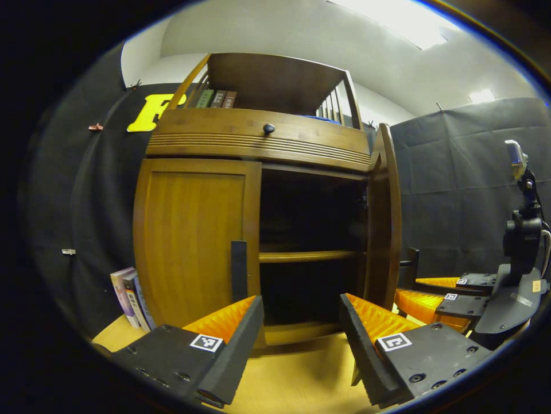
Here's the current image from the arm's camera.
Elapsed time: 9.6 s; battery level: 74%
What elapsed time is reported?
9.6 s
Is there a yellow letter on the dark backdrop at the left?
Yes, there is.
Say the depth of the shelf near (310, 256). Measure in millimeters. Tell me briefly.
386 mm.
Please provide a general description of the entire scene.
A brown wooden cabinet stands on a pale wooden surface, with its right door open and its left door closed. Books are visible in the upper compartment and beside the cabinet, and dark curtains or panels hang behind it. Black gripper fingers with orange inner surfaces appear in the foreground, and further robotic equipment is visible at the right.
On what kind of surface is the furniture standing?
It is standing on a light, yellowish wooden surface.
